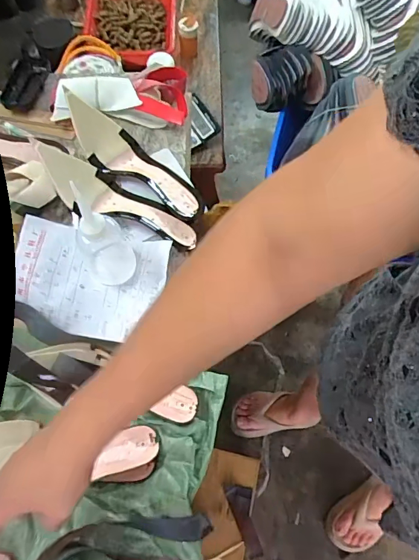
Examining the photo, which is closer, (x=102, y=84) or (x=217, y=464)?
(x=102, y=84)

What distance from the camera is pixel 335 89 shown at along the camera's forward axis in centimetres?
74.4

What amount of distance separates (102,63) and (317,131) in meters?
0.48

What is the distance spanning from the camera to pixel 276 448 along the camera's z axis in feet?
3.97

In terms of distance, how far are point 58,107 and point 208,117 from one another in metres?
0.44

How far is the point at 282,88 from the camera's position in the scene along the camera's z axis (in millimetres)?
838

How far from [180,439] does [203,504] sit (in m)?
0.29

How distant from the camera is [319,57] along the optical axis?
2.706 ft

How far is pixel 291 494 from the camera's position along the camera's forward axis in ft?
3.79

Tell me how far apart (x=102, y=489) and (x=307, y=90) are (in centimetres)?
77.1

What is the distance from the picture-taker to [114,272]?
0.58 m

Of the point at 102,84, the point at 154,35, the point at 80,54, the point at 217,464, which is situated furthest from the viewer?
the point at 154,35

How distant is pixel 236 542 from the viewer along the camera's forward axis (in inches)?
29.12

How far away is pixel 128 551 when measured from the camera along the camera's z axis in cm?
48.3

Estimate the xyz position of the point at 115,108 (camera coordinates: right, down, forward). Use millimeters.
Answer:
(-150, -271, 673)

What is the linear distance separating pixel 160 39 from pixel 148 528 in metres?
1.10

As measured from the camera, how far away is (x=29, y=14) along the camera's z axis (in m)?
1.85

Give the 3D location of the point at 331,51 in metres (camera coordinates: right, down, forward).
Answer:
(0.237, -0.443, 0.825)

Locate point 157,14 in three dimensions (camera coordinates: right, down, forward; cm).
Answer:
(-14.2, -72.2, 115.5)

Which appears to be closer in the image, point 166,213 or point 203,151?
point 166,213

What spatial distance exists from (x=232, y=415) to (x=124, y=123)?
85.2 cm

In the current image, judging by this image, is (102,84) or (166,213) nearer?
(166,213)

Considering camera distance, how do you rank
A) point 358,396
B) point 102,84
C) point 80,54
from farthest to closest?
point 80,54
point 102,84
point 358,396
